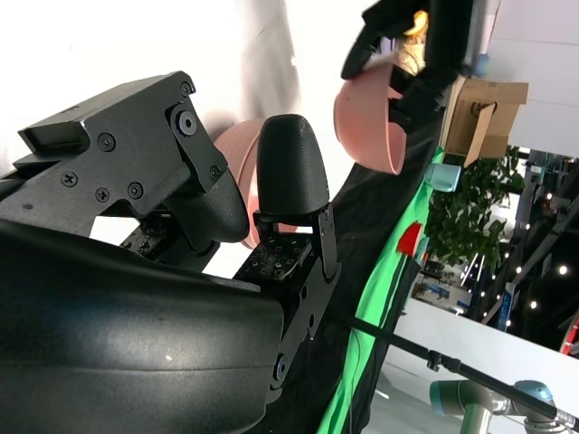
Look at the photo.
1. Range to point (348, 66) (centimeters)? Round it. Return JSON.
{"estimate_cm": 34}
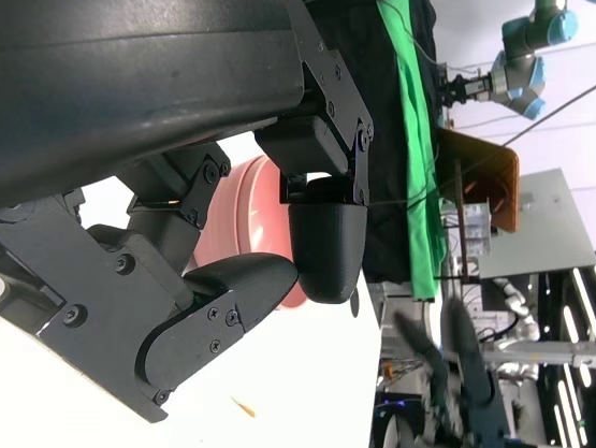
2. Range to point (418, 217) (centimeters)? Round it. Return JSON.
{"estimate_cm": 103}
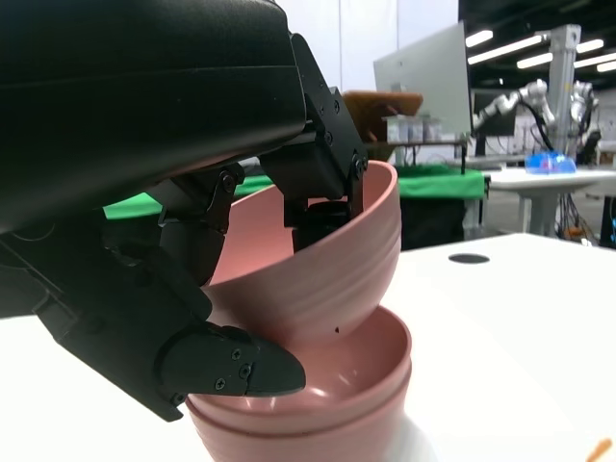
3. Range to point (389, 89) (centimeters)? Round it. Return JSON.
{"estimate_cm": 164}
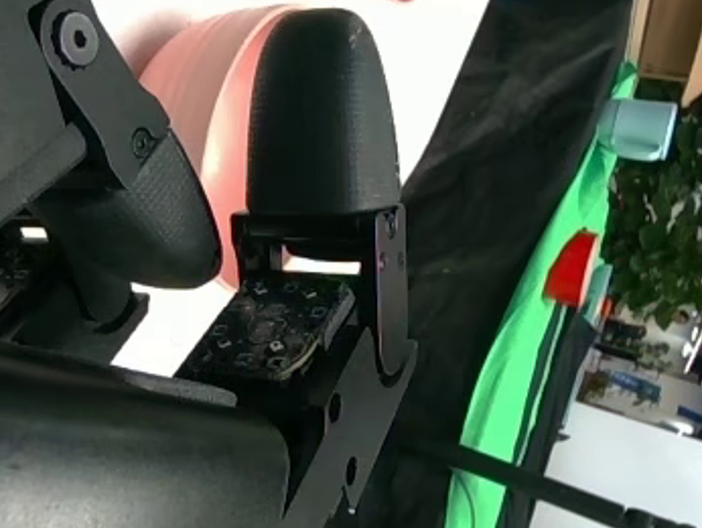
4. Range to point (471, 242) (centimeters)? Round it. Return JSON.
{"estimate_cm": 97}
